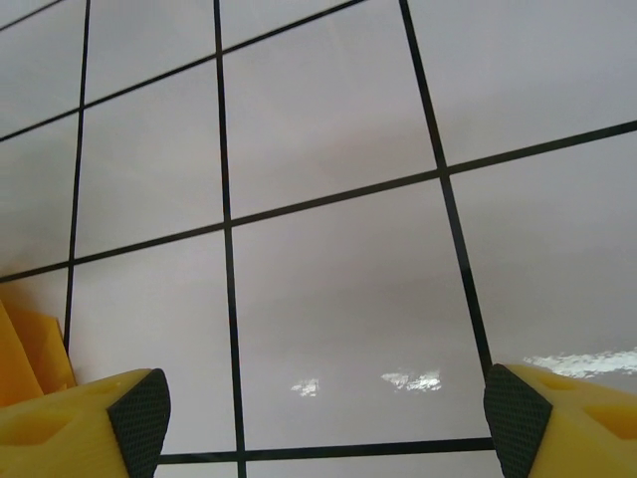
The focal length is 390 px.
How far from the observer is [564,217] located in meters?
0.14

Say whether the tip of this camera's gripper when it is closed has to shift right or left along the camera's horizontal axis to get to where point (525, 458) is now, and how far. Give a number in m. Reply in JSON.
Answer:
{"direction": "right", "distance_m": 0.038}

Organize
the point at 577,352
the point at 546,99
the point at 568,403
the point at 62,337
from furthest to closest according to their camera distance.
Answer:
the point at 62,337 → the point at 546,99 → the point at 577,352 → the point at 568,403

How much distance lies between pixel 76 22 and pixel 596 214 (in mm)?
326

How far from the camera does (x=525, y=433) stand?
7.6 centimetres

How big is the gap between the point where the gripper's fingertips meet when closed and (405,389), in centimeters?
6.3

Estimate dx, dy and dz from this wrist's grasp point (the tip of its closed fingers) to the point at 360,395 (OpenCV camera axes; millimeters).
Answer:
(14, 24, 56)

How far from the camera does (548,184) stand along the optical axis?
14.5cm

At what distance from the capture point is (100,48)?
0.825 ft

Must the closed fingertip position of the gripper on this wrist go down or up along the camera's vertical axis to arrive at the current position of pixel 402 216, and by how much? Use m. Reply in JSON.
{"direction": "up", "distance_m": 0.045}

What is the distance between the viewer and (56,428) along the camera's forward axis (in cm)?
7.0

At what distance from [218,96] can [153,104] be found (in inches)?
1.71

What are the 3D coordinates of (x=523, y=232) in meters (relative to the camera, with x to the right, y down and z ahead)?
(0.075, -0.004, 0.144)

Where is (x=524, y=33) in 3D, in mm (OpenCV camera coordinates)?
(85, -87, 161)

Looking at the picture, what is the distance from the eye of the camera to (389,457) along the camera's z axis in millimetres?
141

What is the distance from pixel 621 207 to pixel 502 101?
0.06m

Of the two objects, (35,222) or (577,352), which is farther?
(35,222)

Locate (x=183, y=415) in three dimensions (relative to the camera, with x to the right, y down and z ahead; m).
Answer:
(-0.059, 0.076, 0.171)

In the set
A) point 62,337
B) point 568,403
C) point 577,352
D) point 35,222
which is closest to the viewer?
point 568,403

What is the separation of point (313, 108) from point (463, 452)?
155mm

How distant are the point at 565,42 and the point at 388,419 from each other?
162 mm

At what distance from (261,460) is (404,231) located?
108mm

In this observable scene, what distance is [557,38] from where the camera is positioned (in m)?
0.16

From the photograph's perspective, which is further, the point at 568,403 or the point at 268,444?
the point at 268,444

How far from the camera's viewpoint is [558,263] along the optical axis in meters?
0.14

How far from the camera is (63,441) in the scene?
6.0 centimetres
